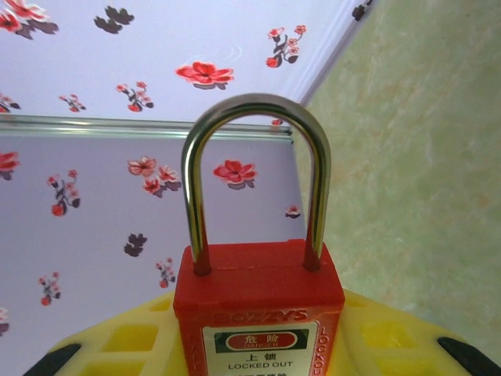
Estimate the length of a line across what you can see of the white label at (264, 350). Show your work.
Actual size ~ 2.8 cm
Endpoints: (206, 353), (314, 348)
Size in pixels = sqrt((314 - 206)**2 + (353 - 348)**2) = 108 px
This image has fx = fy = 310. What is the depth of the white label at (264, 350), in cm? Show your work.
Distance = focal length * actual size / size in pixels = 310 * 2.8 / 108 = 8.0 cm
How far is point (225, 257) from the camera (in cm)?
8.5
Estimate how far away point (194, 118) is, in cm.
79.9
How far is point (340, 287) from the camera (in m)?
0.075
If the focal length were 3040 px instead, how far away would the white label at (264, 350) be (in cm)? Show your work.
Distance = focal length * actual size / size in pixels = 3040 * 2.8 / 108 = 78.8 cm
